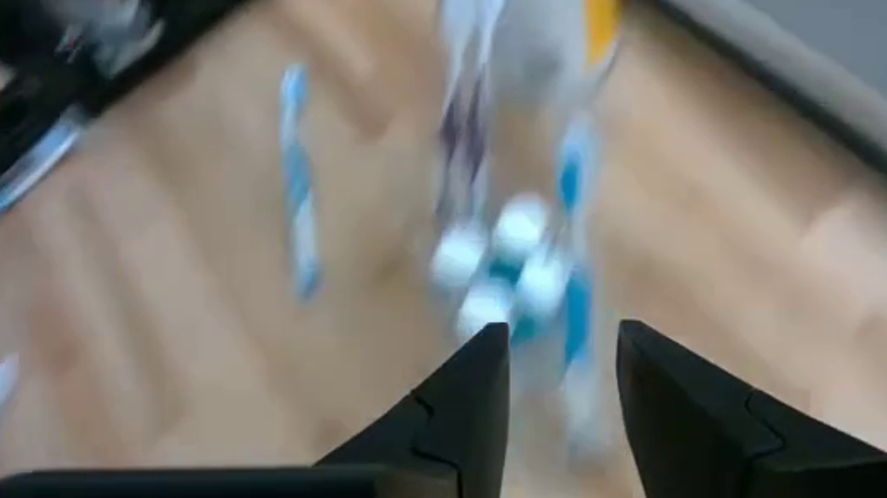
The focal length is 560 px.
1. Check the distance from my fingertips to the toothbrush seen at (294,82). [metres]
0.403 metres
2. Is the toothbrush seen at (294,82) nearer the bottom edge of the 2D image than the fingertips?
no
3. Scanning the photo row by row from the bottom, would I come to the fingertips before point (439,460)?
no
